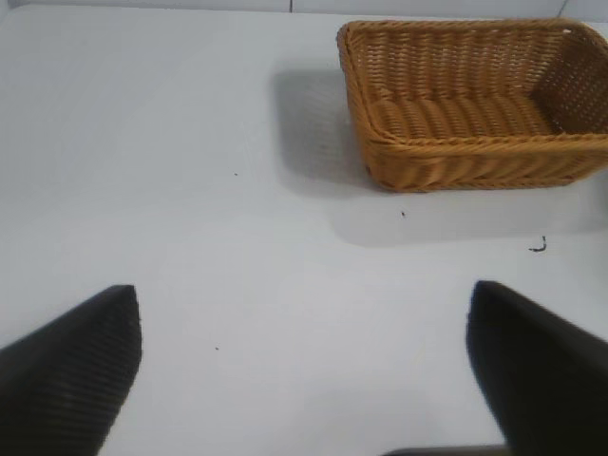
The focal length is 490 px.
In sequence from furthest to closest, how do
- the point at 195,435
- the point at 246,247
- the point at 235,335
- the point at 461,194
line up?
1. the point at 461,194
2. the point at 246,247
3. the point at 235,335
4. the point at 195,435

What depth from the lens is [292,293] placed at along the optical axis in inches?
14.97

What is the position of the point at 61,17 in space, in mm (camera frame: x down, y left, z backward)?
(-234, 294, -585)

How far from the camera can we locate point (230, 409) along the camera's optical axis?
1.070 feet

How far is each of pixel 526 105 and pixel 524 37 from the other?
71 millimetres

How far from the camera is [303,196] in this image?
0.44 meters

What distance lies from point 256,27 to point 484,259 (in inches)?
15.52

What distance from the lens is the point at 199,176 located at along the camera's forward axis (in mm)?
445

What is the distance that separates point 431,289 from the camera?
39.3 cm

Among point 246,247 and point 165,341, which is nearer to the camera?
point 165,341

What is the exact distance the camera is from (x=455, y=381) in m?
0.35

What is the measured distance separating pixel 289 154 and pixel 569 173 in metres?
0.26

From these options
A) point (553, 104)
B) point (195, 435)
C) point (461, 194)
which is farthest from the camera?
point (553, 104)

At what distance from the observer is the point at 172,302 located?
36.7 cm

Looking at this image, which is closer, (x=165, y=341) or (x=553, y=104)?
(x=165, y=341)

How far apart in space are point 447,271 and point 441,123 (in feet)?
0.56

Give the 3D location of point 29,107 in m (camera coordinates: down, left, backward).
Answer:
(-0.105, 0.273, -0.482)

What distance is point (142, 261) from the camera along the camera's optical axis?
0.39 meters

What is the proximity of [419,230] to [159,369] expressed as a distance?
23.6cm

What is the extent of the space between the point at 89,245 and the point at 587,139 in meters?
0.41

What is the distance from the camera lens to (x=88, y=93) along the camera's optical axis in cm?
50.3

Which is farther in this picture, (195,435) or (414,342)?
(414,342)

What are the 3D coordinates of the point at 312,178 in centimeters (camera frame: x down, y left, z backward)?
(-3.5, -0.2, -45.6)
